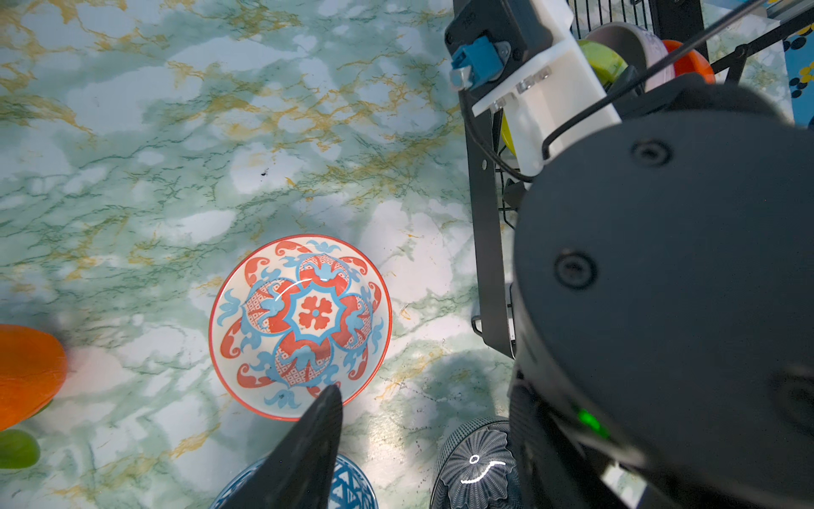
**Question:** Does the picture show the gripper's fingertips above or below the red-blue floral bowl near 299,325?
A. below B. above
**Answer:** A

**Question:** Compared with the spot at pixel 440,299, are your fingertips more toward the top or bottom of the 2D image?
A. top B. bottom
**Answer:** B

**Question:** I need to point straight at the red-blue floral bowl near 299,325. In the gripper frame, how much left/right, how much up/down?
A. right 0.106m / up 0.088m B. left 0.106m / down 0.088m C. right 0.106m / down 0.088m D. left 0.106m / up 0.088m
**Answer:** B

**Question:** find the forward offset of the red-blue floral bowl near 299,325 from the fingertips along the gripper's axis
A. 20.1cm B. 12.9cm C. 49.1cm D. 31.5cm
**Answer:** B

